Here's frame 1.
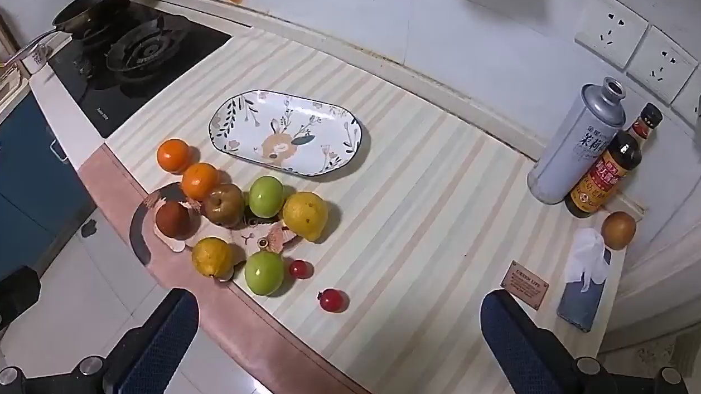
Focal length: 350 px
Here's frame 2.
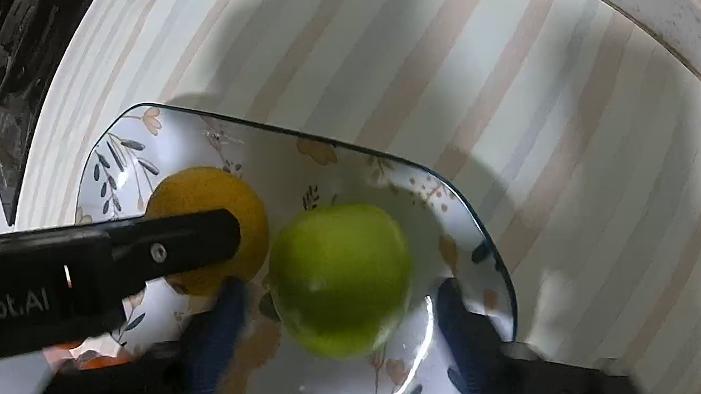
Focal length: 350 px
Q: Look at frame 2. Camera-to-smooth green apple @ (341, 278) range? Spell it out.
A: ten centimetres
